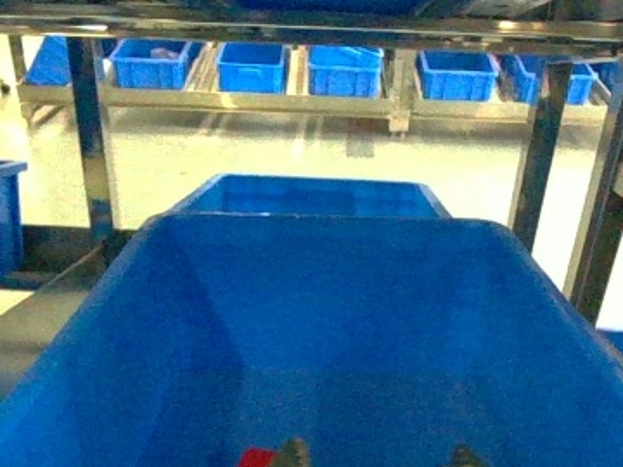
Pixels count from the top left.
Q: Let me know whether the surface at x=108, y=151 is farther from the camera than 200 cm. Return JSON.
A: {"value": false}
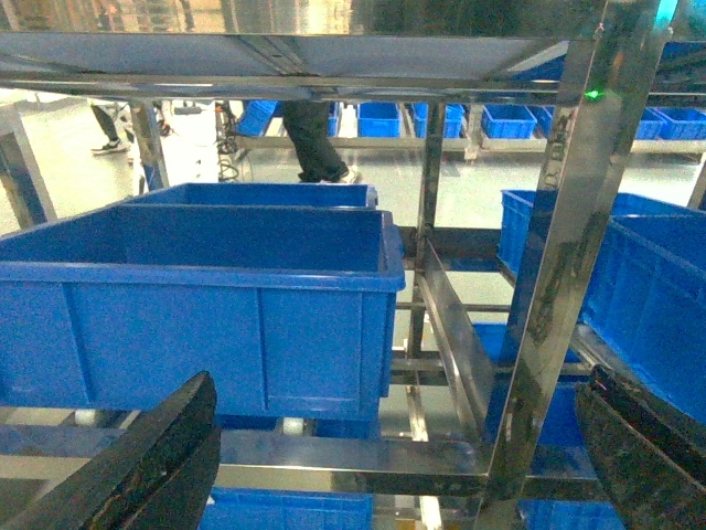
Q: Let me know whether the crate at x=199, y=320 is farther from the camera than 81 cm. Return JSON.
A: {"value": false}
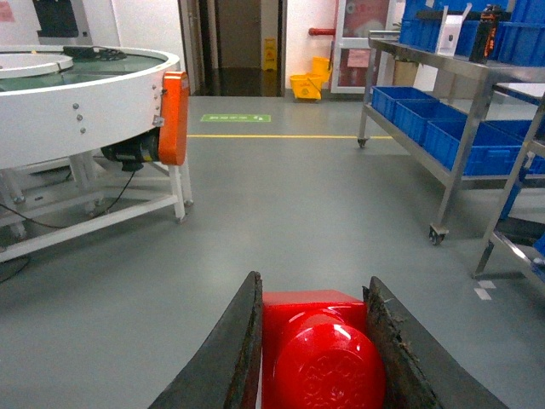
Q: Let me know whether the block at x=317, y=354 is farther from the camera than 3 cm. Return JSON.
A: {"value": true}
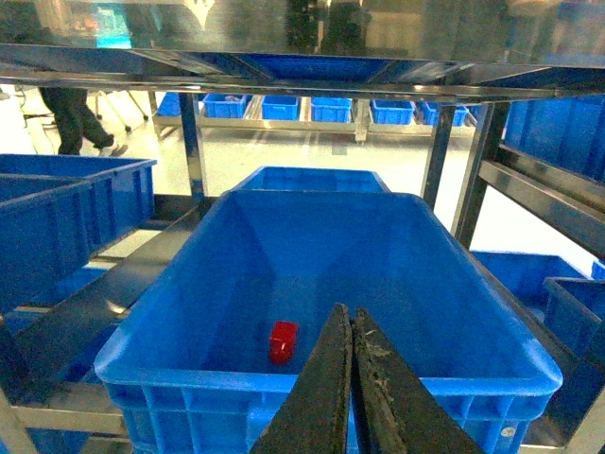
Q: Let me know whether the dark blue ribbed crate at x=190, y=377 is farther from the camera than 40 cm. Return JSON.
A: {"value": false}
